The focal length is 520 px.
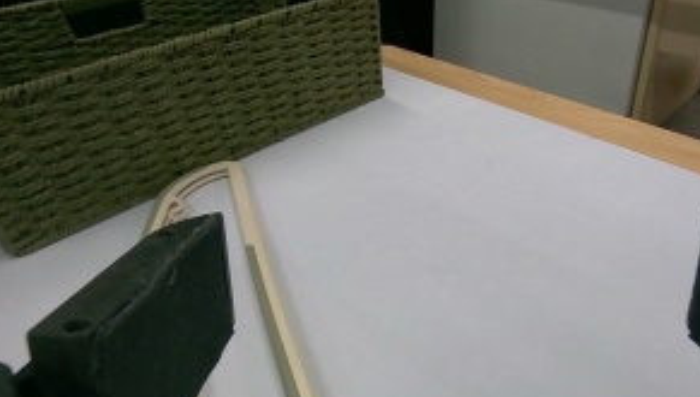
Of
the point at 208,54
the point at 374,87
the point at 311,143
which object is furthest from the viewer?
the point at 374,87

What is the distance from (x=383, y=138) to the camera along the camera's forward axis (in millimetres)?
508

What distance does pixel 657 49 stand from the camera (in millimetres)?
1343

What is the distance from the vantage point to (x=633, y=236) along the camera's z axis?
348 mm

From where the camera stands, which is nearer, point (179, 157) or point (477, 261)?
point (477, 261)

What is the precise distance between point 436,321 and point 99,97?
297 mm

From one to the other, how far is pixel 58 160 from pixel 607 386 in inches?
15.78

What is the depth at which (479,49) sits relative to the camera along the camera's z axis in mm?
1751

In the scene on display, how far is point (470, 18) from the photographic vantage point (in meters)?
1.722

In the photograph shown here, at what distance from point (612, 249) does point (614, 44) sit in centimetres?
127.9

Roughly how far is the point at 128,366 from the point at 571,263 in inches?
12.67

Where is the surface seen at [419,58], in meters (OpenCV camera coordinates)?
(0.097, -0.190, 0.707)

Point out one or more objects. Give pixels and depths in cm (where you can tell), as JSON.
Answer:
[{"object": "basket", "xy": [145, 83], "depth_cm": 42.7}, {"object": "flat hanger", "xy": [265, 321]}]

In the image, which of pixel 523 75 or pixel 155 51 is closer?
pixel 155 51

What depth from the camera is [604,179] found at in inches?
16.08

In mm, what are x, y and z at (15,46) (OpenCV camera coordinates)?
(-349, -160, 596)

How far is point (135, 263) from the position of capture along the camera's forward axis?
0.080 metres

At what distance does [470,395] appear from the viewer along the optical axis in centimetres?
26.9
